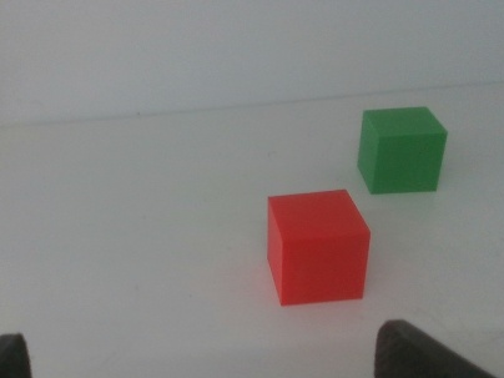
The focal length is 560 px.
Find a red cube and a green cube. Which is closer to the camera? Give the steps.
Red cube: at (318, 245), depth ~ 31.6 cm
Green cube: at (403, 149), depth ~ 42.7 cm
Depths: 31.6 < 42.7
Closer to the camera: red cube
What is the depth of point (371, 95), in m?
0.627
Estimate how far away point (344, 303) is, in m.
0.347
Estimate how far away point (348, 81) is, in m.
0.620
